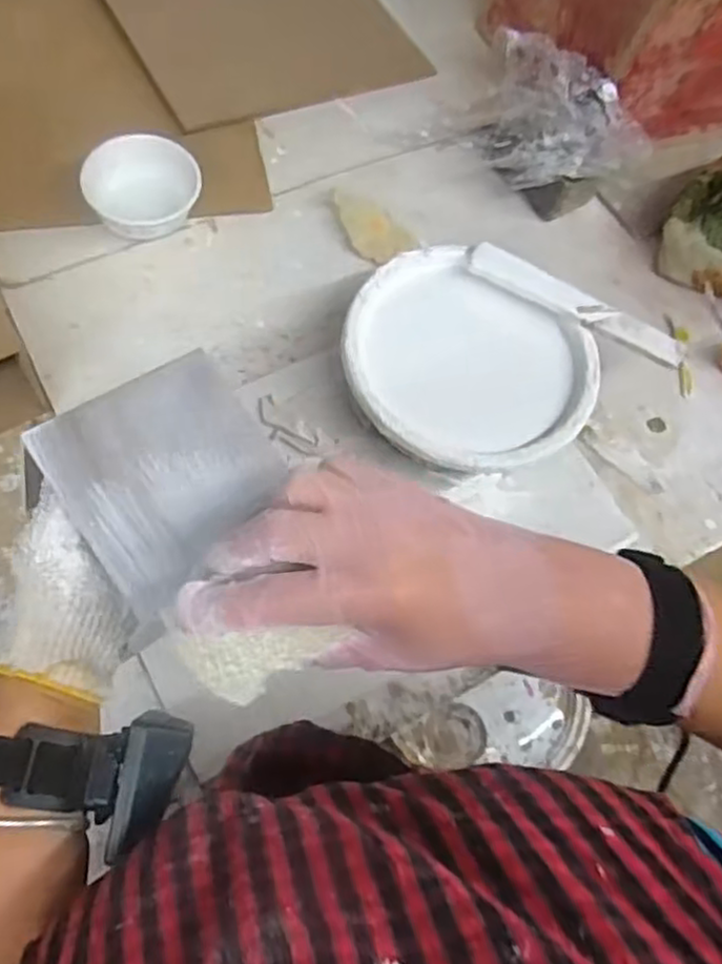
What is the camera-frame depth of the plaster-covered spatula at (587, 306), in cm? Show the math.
Edges: (469, 252), (683, 363)
Actual size across the view ~ 21.5 cm
Apparent size = sqrt((683 - 469)**2 + (363 - 252)**2) = 241 px
Focal length ~ 730 px
Depth = focal length * actual size / apparent size = 730 * 21.5 / 241 = 65.1 cm
